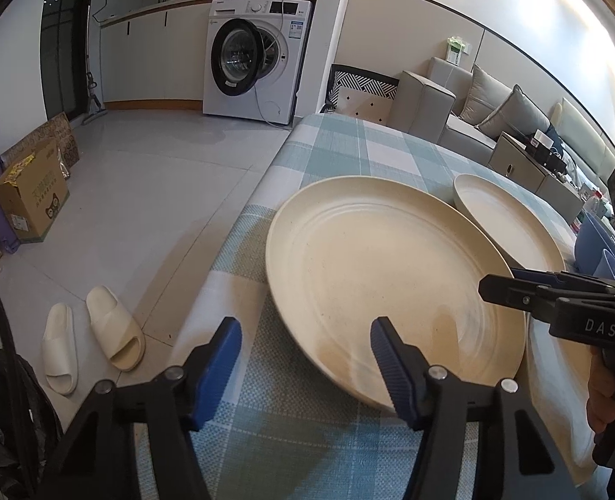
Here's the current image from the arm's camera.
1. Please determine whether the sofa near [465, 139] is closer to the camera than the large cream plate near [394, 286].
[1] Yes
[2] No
2
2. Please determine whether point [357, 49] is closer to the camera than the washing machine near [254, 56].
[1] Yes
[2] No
2
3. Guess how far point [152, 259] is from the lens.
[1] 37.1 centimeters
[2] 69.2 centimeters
2
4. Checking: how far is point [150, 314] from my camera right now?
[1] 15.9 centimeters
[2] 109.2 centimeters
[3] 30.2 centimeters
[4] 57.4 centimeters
4
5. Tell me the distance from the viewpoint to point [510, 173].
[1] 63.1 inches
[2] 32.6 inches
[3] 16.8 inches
2
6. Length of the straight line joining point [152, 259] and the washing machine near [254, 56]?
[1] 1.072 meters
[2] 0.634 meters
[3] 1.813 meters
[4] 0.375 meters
1
